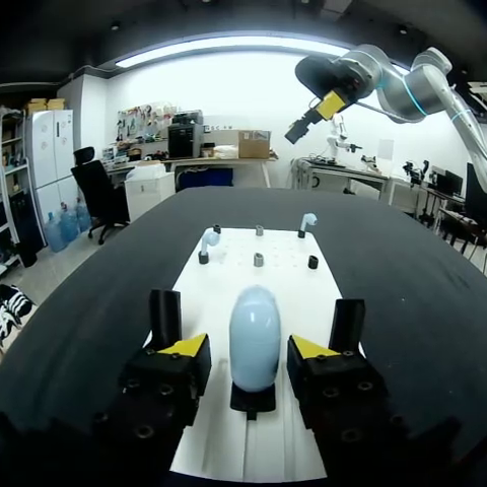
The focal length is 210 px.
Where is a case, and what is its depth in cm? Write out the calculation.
Position in the image: (256, 340)
Opposite edges: (229, 338), (280, 338)
Size in the image = 280 - 229 = 51 px
Real size ≈ 2.2 cm
Distance = focal length * real size / size in the image = 210 * 2.2 / 51 = 9.1 cm
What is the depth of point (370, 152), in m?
2.56
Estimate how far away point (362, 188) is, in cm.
286.2
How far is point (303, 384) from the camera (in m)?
0.07
